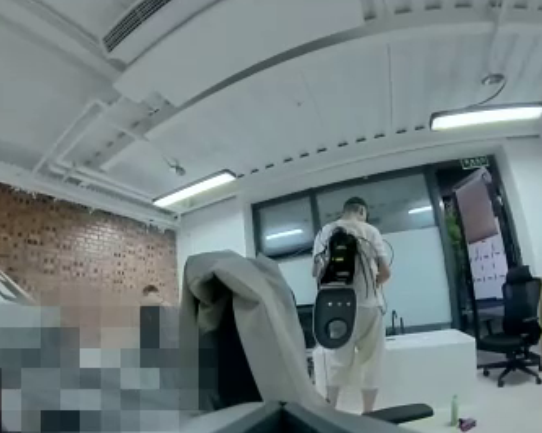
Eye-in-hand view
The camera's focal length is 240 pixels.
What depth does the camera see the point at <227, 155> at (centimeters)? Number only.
312.5

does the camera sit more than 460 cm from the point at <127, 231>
No.

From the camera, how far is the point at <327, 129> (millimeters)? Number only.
2815

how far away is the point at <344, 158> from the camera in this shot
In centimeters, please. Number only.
306.7

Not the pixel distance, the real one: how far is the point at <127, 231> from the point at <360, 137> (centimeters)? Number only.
333.3

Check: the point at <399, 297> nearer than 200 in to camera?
Yes.

